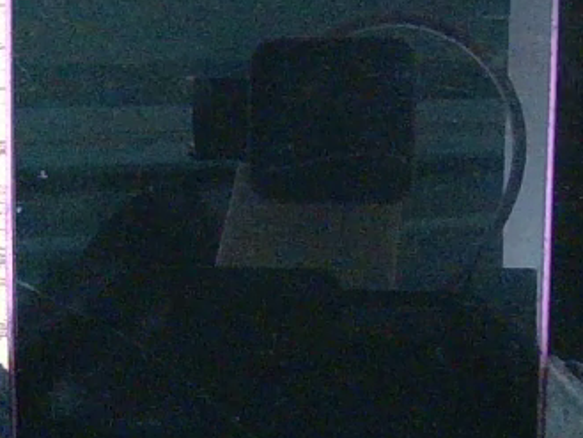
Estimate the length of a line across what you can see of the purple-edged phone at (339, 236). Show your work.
True span ≈ 6.9 cm
Edge pixels: (13, 236), (548, 236)
Span in the image = 548 − 13 = 535 px
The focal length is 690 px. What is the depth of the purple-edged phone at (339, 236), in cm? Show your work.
Distance = focal length × true span / span in the image = 690 × 6.9 / 535 = 8.9 cm
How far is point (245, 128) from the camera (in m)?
0.088
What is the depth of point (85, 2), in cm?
8.8
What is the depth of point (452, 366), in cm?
8.7
